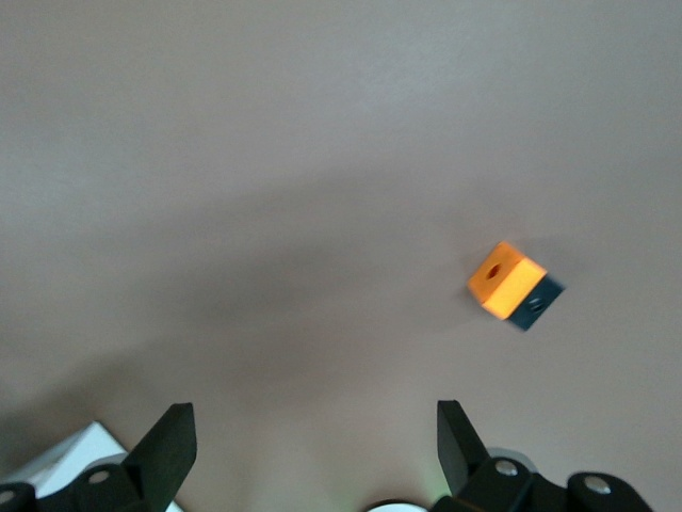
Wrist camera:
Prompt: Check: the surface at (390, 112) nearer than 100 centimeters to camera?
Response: yes

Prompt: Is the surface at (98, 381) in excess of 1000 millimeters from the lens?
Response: no

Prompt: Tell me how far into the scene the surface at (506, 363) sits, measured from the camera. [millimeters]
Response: Depth: 581 millimeters.

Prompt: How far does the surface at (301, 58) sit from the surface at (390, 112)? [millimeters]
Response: 119 millimeters

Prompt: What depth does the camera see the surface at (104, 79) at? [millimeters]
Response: Somewhere near 480 millimeters.

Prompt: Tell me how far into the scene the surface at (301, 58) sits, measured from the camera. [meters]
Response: Roughly 0.47 meters from the viewpoint.

